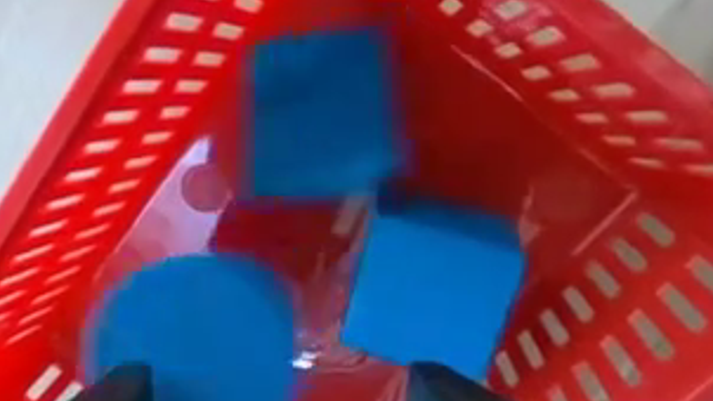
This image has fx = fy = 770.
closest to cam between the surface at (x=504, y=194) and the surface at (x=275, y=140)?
the surface at (x=275, y=140)
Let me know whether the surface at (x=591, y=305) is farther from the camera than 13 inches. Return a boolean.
false
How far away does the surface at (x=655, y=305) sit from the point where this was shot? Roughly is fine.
~6 inches
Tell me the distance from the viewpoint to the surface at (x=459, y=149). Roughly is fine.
~7 inches
